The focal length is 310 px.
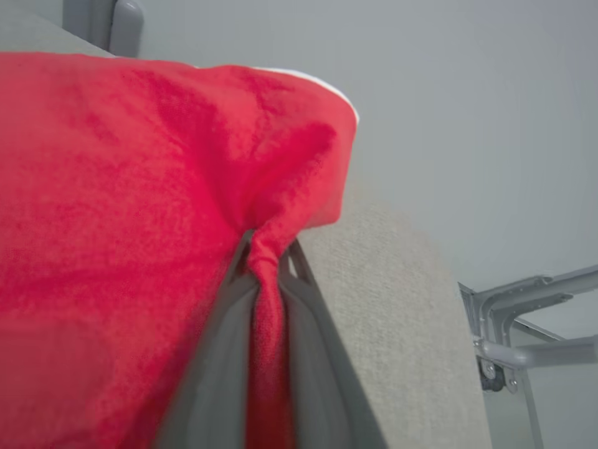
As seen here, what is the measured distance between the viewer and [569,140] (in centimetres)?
46.7

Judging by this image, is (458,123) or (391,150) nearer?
(458,123)

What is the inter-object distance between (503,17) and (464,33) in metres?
0.040

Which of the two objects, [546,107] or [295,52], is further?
[546,107]

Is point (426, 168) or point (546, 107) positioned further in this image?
point (426, 168)

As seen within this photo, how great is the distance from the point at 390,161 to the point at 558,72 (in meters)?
0.238

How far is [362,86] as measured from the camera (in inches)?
17.00

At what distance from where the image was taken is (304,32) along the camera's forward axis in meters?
0.378

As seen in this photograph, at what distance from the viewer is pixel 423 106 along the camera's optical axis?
0.449m

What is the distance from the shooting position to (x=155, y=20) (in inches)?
14.86

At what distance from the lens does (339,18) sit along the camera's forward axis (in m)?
0.362

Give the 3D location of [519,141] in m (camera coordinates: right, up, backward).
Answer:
(0.334, 0.126, -0.480)

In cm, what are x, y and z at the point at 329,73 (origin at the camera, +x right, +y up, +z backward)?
(4.1, 20.9, -41.9)

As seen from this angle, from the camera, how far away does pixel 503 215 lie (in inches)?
24.24

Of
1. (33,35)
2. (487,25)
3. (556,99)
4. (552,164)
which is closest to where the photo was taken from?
(33,35)

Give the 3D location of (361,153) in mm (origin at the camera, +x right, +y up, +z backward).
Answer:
(105, 123, -529)

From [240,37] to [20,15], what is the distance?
0.266m

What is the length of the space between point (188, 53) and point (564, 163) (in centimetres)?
60.0

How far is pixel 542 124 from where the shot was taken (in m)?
0.454

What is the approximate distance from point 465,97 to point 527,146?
14.4 centimetres

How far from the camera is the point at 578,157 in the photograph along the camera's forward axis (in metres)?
0.488

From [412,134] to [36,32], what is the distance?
18.42 inches

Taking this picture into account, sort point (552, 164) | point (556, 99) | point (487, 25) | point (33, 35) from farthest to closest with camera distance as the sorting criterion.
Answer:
1. point (552, 164)
2. point (556, 99)
3. point (487, 25)
4. point (33, 35)
